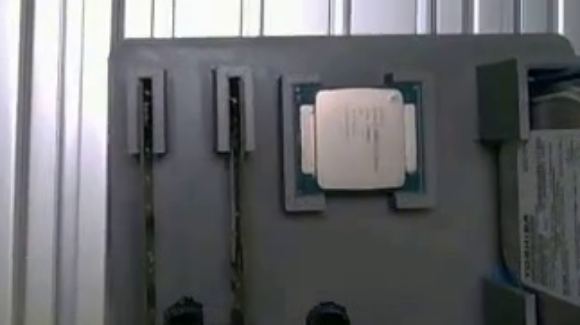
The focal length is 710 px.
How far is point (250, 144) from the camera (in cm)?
28.2
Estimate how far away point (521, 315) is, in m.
0.27
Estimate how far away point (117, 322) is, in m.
0.30
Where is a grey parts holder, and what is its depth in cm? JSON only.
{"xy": [404, 272], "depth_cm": 30.5}
